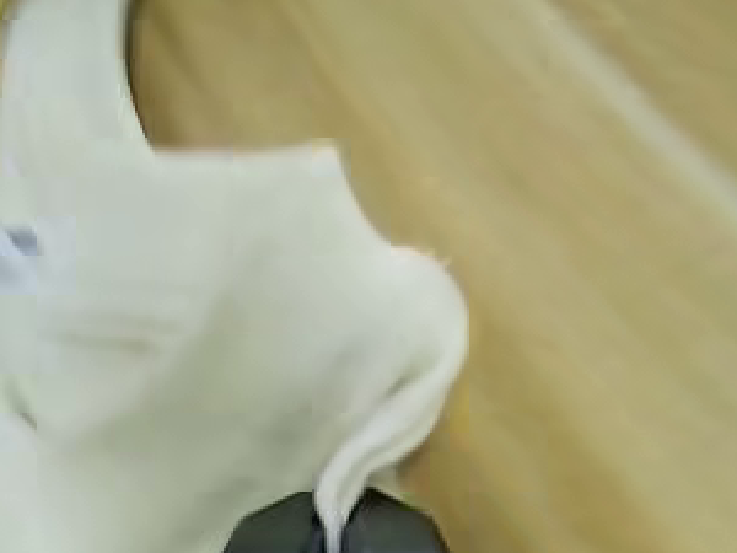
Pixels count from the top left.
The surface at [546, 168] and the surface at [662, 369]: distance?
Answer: 3.8 centimeters
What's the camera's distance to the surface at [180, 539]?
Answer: 10.1 centimeters
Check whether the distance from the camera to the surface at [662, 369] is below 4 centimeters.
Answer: no
